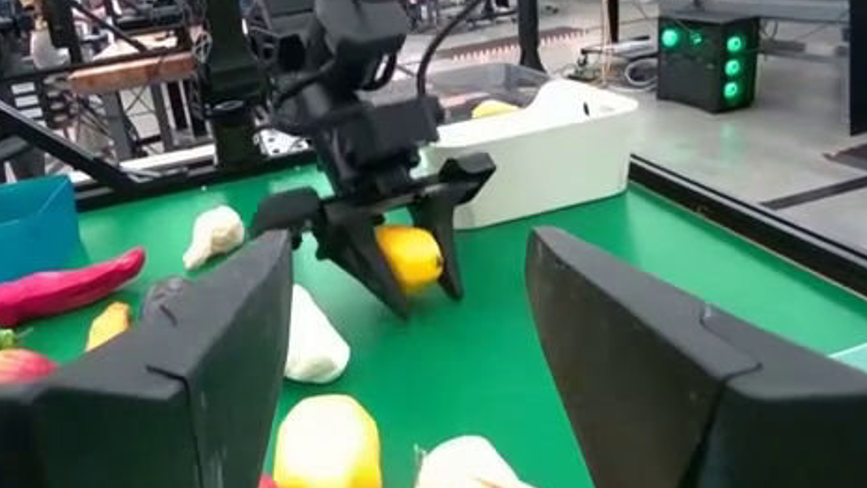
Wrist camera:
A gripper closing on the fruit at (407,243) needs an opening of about 3.4 centimetres.
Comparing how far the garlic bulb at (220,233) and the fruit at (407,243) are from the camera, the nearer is the fruit.
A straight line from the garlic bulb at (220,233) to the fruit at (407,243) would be 20.9 centimetres long.
